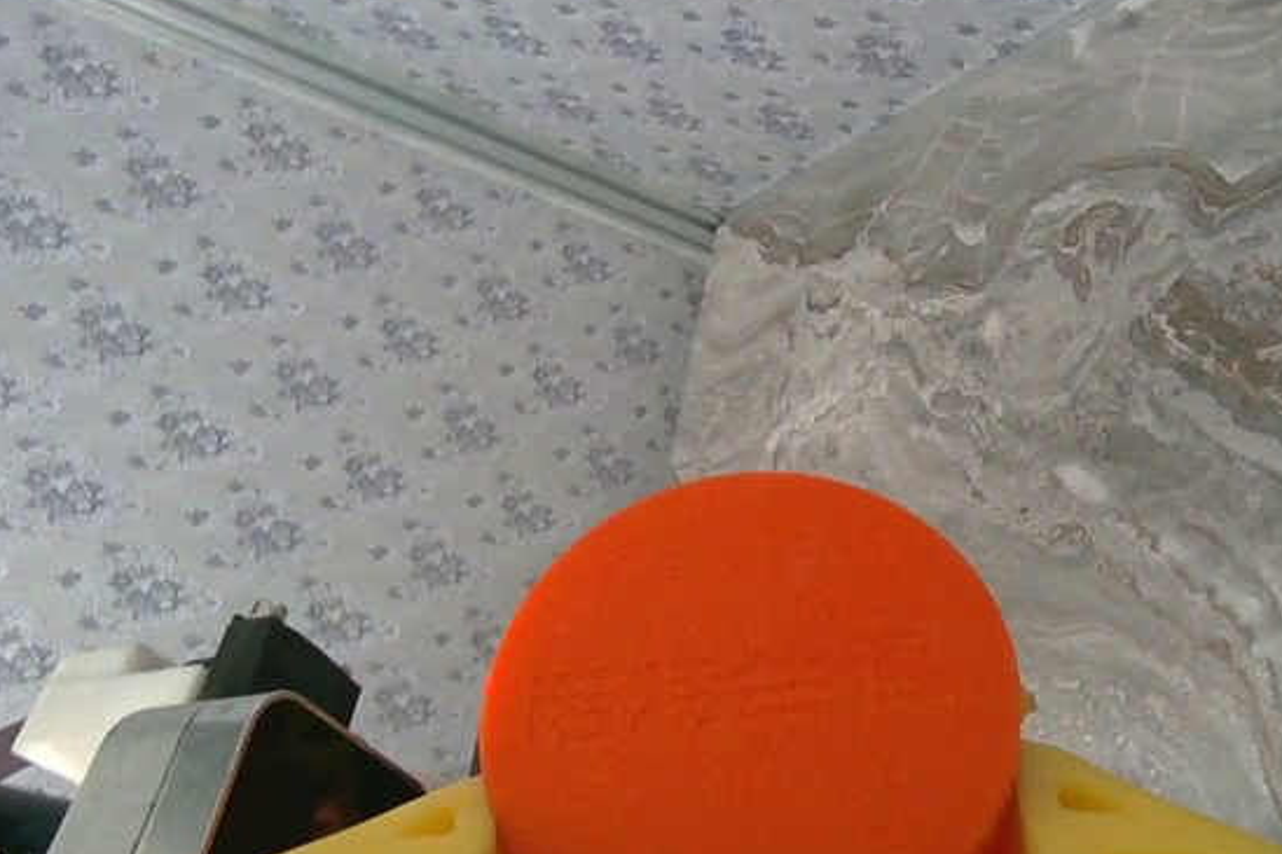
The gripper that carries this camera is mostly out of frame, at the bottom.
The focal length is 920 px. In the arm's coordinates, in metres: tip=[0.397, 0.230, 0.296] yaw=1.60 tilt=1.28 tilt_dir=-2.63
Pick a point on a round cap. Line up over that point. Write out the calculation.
Round cap: pixel (752, 717)
Going straight down, the gripper lands at: (752, 817)
Offset right in the image ≈ 0.016 m
Offset up in the image ≈ 0.005 m
Image right, in the arm's axes = (cos(yaw), sin(yaw)) = (cos(1.60), sin(1.60)) = (-0.029, 1.000)
Image up, in the arm's axes = (-sin(yaw), cos(yaw)) = (-1.000, -0.029)
Move = offset right × image right + offset up × image up = 0.016 × (-0.029, 1.000) + 0.005 × (-1.000, -0.029) = (-0.005, 0.016) m
Goal = tip + move = (0.397, 0.230) + (-0.005, 0.016) = (0.392, 0.246) m
Distance to move = √((-0.005)² + 0.016²) = 0.017 m
Lined up before moving (within 0.02 m)? 0.017 < 0.02, so yes
